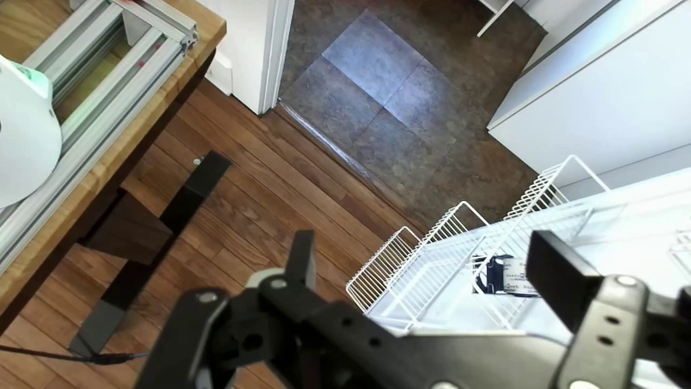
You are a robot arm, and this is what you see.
Input: Judging from the image, how far is the surface at (307, 282) from the surface at (375, 324)?
1) 8 centimeters
2) 4 centimeters
Output: 2
Input: How far is the surface at (423, 36) from where the picture was taken?
1) 319 centimeters
2) 162 centimeters
Output: 2
Input: How far away does the surface at (610, 374) sit from the point where this was shot?
1) 15 centimeters
2) 7 centimeters
3) 61 centimeters
4) 30 centimeters
Output: 2
Input: I'm trying to figure out if the surface at (495, 52) or the surface at (617, 81) is closer to the camera. Which?
1) the surface at (617, 81)
2) the surface at (495, 52)
Output: 1
Input: Work out how far the surface at (521, 189) is from the camera's viewpoint.
1) 160 centimeters
2) 237 centimeters
Output: 1
Input: Which sits closer to the camera, the surface at (307, 282) or the surface at (375, 324), in this frame?
1) the surface at (307, 282)
2) the surface at (375, 324)
Output: 2
